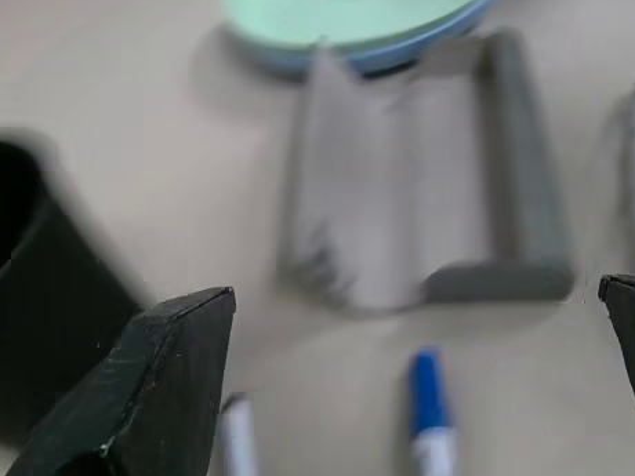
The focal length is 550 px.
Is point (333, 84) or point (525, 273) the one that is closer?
point (525, 273)

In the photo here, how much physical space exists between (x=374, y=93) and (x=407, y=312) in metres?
0.143

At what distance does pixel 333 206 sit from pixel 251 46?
0.513 feet

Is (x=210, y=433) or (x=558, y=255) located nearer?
(x=210, y=433)

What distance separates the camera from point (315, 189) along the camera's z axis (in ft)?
0.799

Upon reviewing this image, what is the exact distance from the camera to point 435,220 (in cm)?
23.3

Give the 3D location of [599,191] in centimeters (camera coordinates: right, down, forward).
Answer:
(11.9, -2.0, 21.9)

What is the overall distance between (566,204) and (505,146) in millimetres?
39

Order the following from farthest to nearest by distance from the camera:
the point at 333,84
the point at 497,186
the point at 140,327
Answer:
the point at 333,84
the point at 497,186
the point at 140,327

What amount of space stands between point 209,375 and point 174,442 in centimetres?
1.8

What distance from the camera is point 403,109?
0.289 meters

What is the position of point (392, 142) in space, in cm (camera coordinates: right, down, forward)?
(3.9, -4.9, 27.8)

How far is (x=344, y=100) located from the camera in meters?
0.288

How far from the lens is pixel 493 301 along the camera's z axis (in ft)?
0.670

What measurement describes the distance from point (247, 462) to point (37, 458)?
0.139 meters

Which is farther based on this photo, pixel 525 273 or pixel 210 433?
pixel 525 273

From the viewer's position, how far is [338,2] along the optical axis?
0.371m

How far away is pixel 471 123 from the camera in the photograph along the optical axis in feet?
0.851

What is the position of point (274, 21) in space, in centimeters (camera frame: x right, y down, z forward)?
(-2.9, -14.7, 37.1)

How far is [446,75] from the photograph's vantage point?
11.18 inches

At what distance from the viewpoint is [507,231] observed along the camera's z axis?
0.211 metres

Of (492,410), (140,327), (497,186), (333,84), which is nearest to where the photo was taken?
(140,327)

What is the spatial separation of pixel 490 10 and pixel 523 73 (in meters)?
0.077
